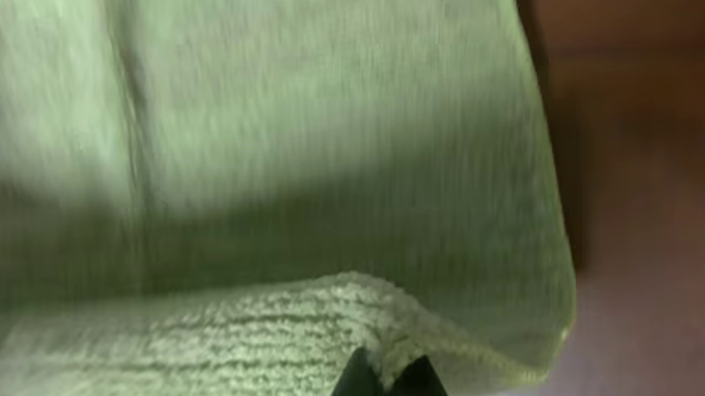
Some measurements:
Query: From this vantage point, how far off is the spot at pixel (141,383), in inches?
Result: The camera is 6.8 inches from the spot at pixel (141,383).
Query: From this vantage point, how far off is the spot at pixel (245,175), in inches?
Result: The camera is 7.7 inches from the spot at pixel (245,175).
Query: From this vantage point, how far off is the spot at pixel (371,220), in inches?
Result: The camera is 6.9 inches from the spot at pixel (371,220).
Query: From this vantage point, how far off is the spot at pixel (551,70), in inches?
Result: The camera is 6.0 inches from the spot at pixel (551,70).
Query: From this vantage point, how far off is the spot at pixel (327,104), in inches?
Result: The camera is 7.1 inches from the spot at pixel (327,104).
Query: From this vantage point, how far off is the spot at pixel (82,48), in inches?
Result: The camera is 8.8 inches from the spot at pixel (82,48).
